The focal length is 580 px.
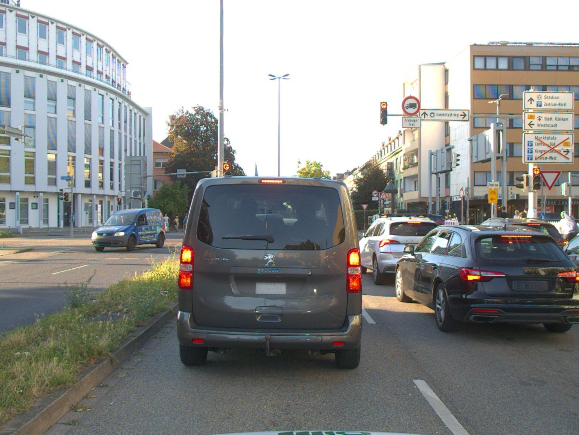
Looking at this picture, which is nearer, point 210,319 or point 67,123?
point 210,319

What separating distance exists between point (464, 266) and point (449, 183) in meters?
60.0

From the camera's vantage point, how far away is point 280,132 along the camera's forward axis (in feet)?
184

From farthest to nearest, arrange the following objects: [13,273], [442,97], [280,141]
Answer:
1. [442,97]
2. [280,141]
3. [13,273]

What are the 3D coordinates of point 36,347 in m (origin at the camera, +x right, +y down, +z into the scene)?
(-2.57, 1.26, 5.97)

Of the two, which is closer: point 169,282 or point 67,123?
point 169,282

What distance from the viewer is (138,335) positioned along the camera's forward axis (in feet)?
22.6

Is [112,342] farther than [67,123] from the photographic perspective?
No

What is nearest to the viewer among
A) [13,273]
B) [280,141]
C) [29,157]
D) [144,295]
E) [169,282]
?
[144,295]

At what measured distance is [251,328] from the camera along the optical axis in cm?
548

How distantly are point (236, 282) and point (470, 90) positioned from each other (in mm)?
58540

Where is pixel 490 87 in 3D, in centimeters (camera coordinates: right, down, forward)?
(2064, -1270, 5976)

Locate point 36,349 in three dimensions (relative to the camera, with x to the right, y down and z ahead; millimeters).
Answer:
(-2552, 1273, 5917)

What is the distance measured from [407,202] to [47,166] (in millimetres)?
41314

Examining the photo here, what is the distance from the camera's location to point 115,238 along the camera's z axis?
83.4ft

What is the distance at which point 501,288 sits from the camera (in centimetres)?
723

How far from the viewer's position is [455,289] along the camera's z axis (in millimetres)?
7589

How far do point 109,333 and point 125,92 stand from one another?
7780cm

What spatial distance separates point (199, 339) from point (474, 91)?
59.1 meters

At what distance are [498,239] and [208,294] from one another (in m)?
4.07

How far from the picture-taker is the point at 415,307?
10.1m

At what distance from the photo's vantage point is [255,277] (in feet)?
18.0

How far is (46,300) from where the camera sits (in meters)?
10.7
